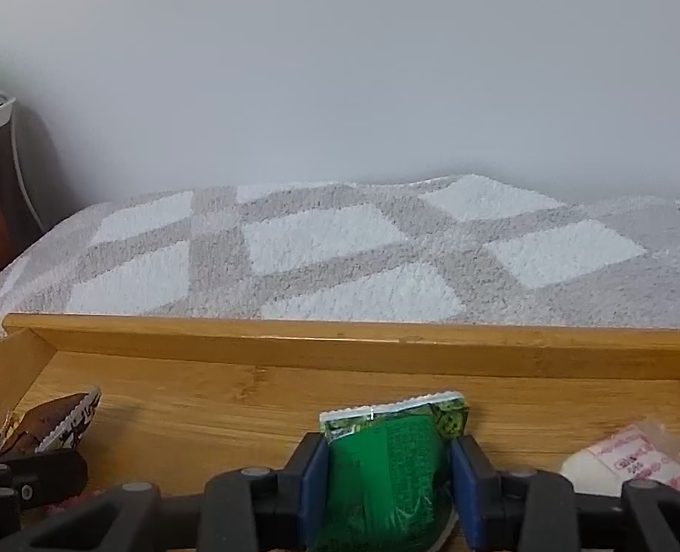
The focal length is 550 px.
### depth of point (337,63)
Point (337,63) sits about 41.0 centimeters away.

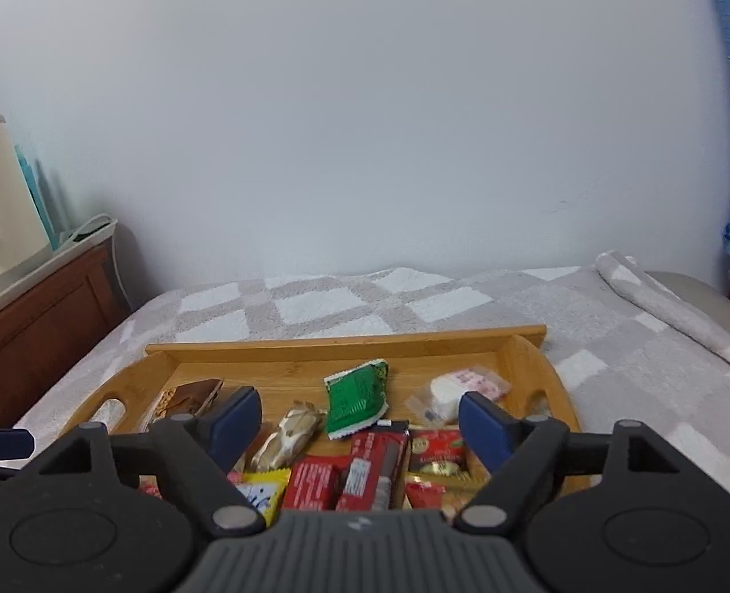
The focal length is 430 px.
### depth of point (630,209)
Point (630,209) sits about 47.7 centimeters away.

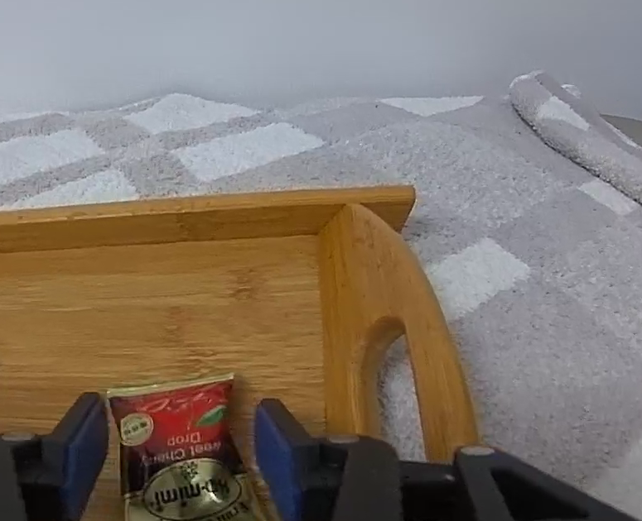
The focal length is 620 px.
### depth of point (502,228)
Point (502,228) sits about 29.2 centimeters away.

